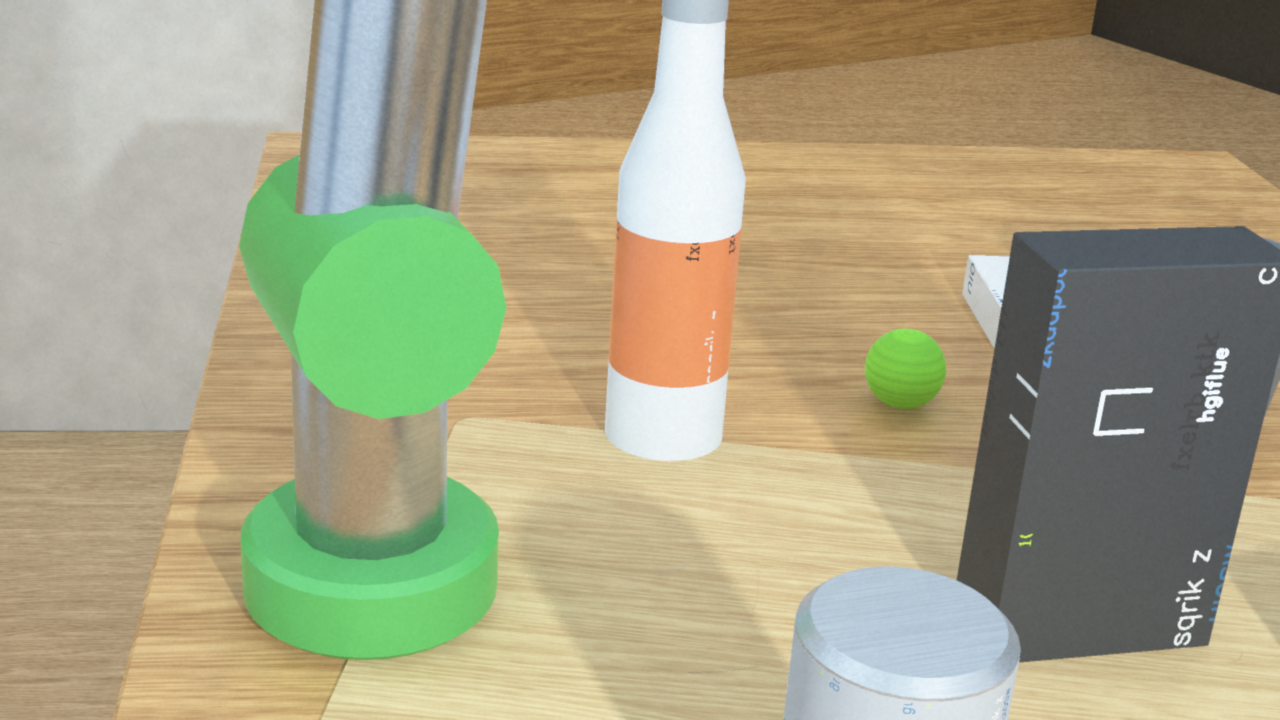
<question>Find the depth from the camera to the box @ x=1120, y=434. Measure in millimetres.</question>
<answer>~647 mm</answer>
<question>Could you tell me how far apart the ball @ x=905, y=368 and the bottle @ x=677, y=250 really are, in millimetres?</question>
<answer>~162 mm</answer>
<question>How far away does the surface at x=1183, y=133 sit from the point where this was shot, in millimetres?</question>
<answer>~3817 mm</answer>
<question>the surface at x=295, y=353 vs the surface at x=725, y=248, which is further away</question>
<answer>the surface at x=725, y=248</answer>
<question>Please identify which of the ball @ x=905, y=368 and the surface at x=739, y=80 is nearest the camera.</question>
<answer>the ball @ x=905, y=368</answer>
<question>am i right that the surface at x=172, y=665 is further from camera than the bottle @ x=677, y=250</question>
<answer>no</answer>
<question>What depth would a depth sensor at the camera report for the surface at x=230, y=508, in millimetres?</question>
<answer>~763 mm</answer>
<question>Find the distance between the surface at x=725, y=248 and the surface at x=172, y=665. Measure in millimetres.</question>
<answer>~312 mm</answer>
